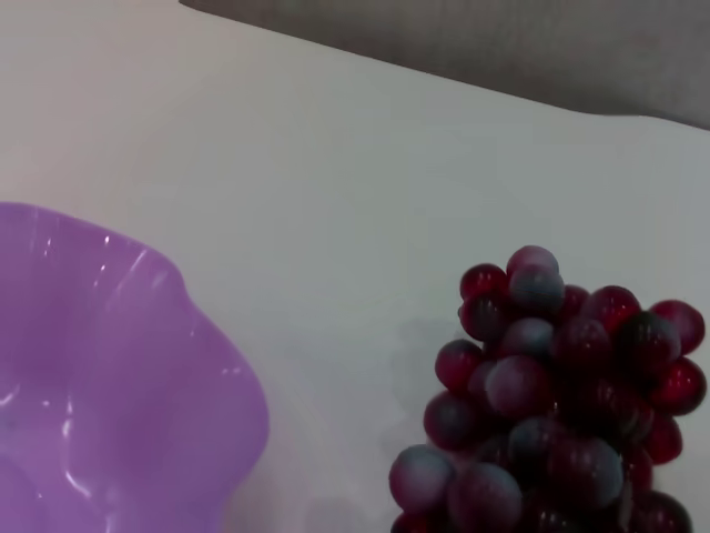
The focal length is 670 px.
Estimate the distance between the camera and the spot at pixel <402, 192>. [m]
roughly 0.375 m
The spot at pixel <588, 188> or the spot at pixel <341, 418>, which one's closer?
the spot at pixel <341, 418>
Find out if the spot at pixel <250, 67> is farther than 0.3 m from the camera
(yes/no)
yes
So how much further back is the spot at pixel <62, 64> than the spot at pixel <111, 461>, then? [m]
roughly 0.232 m
Report the depth value at the spot at pixel <367, 84>. [m]
roughly 0.472 m
